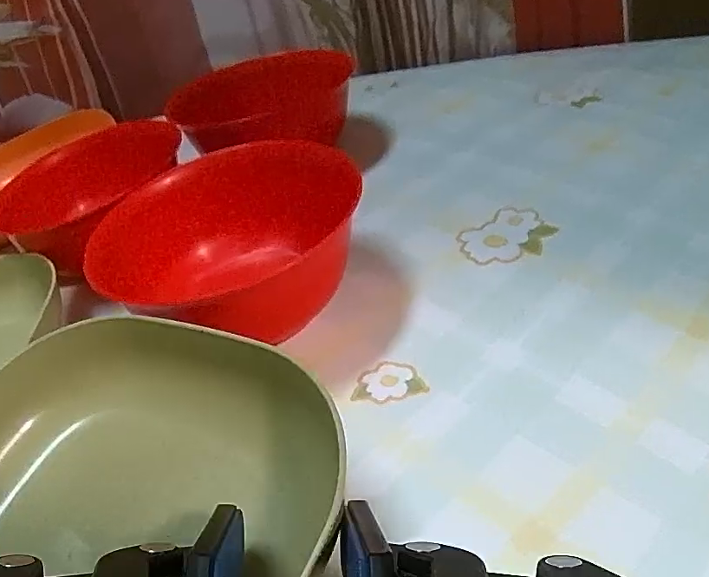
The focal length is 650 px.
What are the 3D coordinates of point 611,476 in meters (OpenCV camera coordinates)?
(0.081, 0.056, 0.184)

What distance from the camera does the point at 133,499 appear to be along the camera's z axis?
0.168m

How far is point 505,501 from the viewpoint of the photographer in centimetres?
18.7

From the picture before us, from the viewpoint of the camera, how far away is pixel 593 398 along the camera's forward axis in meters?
0.210

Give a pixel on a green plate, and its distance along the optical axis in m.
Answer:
[113,455], 0.180 m

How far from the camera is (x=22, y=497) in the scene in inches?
6.88

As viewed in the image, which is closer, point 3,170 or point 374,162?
point 374,162

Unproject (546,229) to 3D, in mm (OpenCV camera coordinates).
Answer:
(90, -29, 294)

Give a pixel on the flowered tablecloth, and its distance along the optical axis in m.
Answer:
(624, 324), 0.234 m

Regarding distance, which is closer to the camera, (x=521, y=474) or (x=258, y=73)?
(x=521, y=474)

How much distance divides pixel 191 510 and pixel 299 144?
182mm

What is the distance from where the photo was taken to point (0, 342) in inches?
11.71

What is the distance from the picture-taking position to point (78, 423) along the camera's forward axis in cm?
19.0

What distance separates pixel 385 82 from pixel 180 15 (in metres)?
0.227

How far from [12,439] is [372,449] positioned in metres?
0.120

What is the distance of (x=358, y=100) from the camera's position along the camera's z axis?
46.3 cm

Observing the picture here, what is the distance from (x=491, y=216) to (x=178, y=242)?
150 mm

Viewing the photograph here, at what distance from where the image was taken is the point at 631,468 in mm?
184

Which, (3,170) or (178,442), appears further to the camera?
(3,170)
